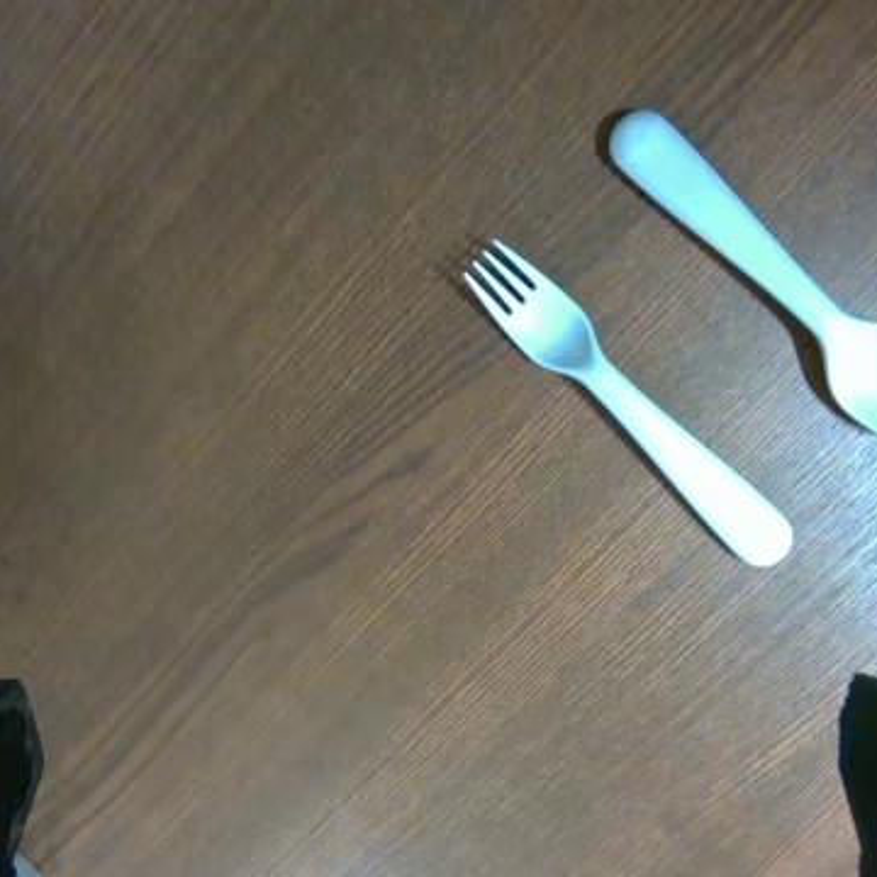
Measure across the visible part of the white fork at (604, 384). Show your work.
Real size ≈ 16.0 cm
Edges: (478, 257), (779, 559)
Size in pixels = √((779 − 478)² + (559 − 257)²) = 426 px
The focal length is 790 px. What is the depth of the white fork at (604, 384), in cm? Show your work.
Distance from the camera = focal length × real size / size in pixels = 790 × 16.0 / 426 = 29.7 cm
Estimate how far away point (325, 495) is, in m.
0.314
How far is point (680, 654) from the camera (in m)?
0.313
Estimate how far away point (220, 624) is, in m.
0.326
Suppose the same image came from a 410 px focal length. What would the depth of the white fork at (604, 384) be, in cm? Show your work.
Distance from the camera = focal length × real size / size in pixels = 410 × 16.0 / 426 = 15.4 cm
